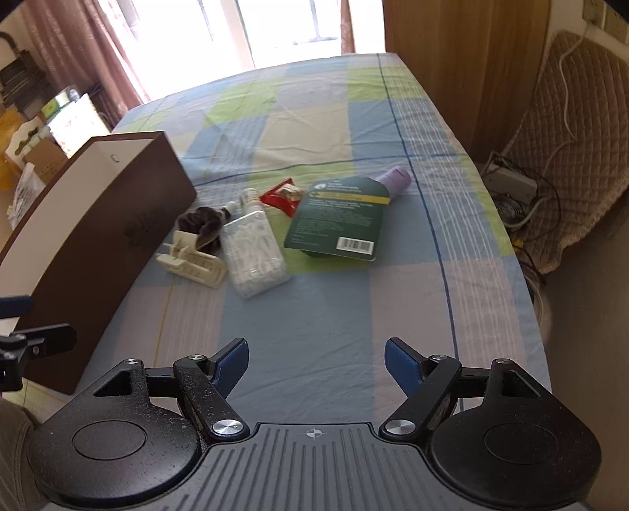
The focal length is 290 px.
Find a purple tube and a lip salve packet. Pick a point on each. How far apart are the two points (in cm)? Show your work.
Purple tube: at (396, 178), depth ≈ 31.5 cm
Lip salve packet: at (339, 215), depth ≈ 29.3 cm
Offset across the image ≈ 8.5 cm
Depth offset = 31.5 − 29.3 = 2.2 cm
Straight-line distance = √(offset across the image² + depth offset²) = √(8.5² + 2.2²) = 8.8 cm
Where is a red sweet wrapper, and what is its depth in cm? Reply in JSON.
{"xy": [285, 195], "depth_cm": 33.3}
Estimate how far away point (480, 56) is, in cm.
55.6
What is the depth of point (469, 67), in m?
0.60
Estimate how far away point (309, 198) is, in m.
0.31
